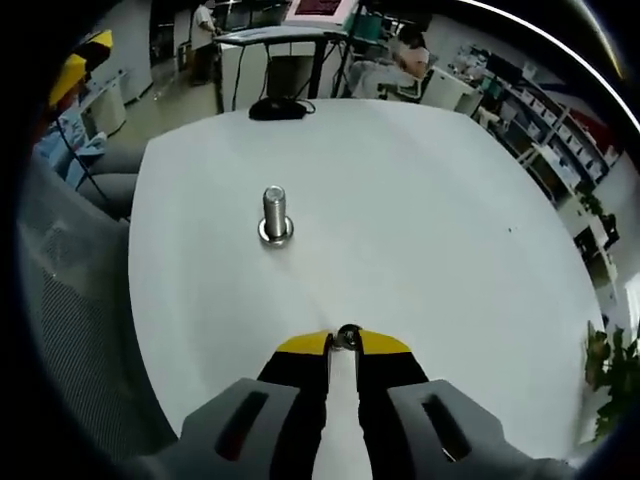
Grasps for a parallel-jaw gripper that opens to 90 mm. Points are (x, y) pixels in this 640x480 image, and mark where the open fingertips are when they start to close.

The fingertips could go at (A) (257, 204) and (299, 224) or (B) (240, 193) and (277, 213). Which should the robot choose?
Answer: A

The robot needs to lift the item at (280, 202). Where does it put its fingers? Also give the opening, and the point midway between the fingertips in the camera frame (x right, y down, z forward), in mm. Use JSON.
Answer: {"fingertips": [[242, 221], [307, 209]], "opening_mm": 62, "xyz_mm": [-57, -22, 188]}

